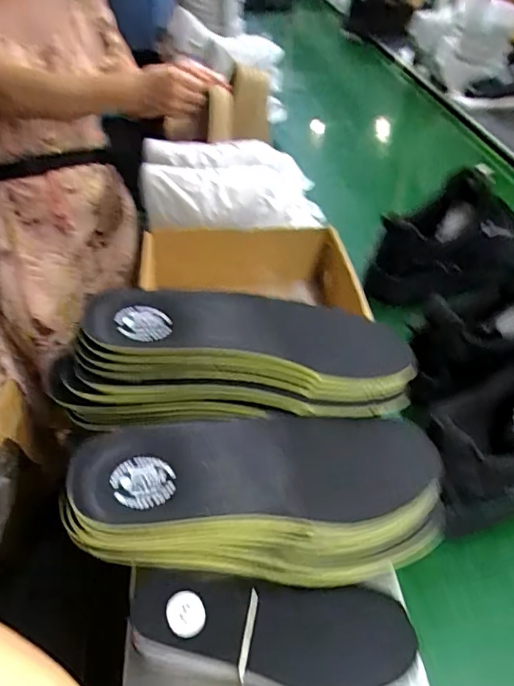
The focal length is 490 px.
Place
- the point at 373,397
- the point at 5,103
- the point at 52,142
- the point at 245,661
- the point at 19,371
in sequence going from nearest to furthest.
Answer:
1. the point at 245,661
2. the point at 373,397
3. the point at 5,103
4. the point at 52,142
5. the point at 19,371

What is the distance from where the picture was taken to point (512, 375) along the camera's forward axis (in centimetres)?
48.8

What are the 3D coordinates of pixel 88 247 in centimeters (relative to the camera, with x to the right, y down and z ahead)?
(-35.4, -20.0, 104.0)

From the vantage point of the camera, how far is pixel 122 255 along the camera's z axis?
39.98 inches

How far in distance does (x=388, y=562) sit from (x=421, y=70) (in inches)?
66.83

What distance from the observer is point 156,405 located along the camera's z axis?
42.1 centimetres

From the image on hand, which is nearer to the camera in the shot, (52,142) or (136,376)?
(136,376)

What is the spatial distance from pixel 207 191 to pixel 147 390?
0.40 m

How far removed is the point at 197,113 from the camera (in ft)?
2.75

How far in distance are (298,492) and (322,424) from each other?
79 mm

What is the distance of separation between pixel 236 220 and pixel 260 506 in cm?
44.2

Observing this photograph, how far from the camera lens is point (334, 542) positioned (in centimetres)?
37.0

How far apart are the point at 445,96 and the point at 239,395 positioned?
132.1 cm

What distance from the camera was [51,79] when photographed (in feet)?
2.74

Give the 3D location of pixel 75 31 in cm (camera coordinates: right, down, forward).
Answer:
(-33.5, -57.5, 91.5)

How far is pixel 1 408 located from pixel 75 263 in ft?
1.07

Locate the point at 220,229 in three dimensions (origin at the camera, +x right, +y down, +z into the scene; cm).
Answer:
(-5.2, -16.2, 70.5)

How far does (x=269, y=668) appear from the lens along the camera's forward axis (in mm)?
346

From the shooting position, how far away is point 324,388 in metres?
0.44

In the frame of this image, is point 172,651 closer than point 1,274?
Yes

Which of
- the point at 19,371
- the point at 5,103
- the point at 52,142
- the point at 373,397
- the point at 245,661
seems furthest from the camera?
the point at 19,371

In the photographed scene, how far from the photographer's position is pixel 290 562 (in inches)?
14.77

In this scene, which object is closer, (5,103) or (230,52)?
(5,103)
